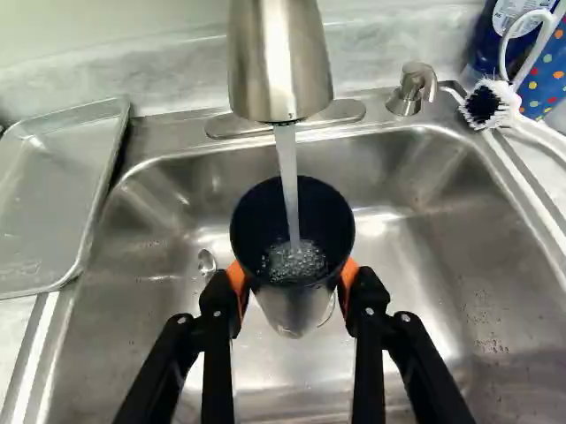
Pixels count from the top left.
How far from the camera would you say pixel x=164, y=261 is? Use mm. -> 375mm
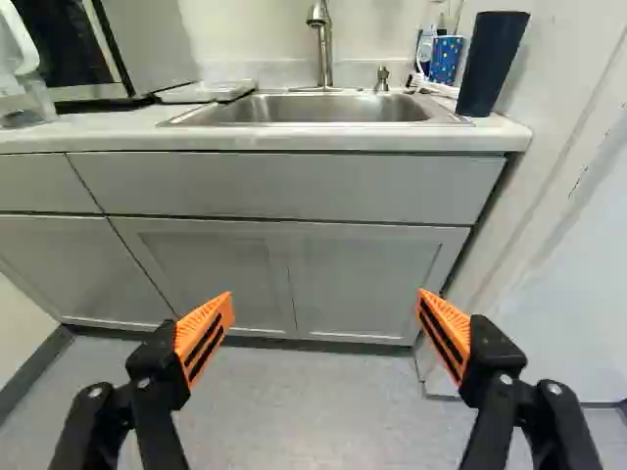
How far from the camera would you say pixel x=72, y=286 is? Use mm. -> 822mm
